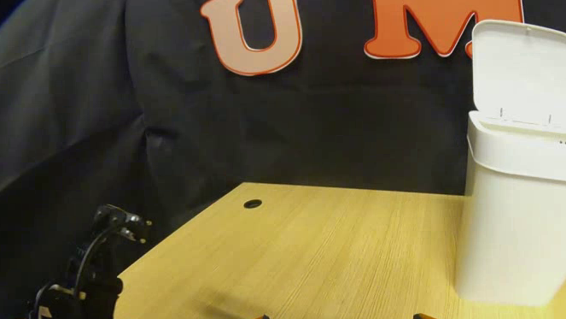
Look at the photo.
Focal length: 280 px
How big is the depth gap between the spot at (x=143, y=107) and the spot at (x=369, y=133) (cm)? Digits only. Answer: 10.9
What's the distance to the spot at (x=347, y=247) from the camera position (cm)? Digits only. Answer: 49.7
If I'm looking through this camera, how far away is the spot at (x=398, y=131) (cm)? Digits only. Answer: 58.2
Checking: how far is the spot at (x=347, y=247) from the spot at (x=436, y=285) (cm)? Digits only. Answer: 19.6
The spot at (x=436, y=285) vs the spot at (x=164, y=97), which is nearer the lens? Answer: spot at (x=436, y=285)
